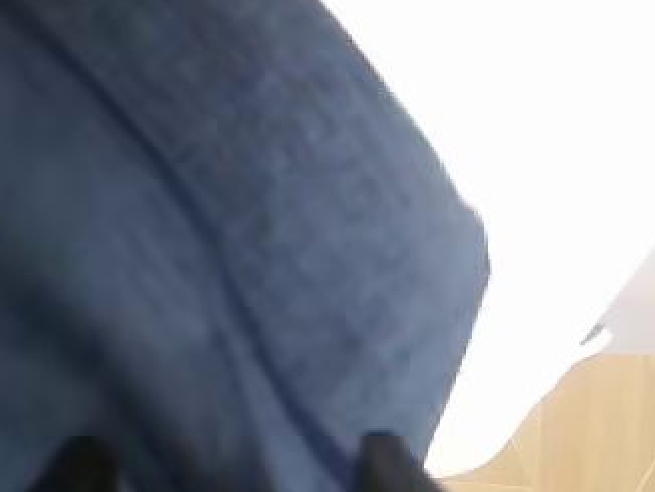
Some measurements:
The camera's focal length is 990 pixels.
A string stretched from the spot at pixel (593, 227) to the spot at pixel (523, 43) would measure 0.106 m.
A string stretched from the spot at pixel (459, 107) to the spot at pixel (77, 444) would measure 0.384 m.
A string stretched from the spot at pixel (493, 374) to the spot at pixel (563, 316) would measure 0.062 m.
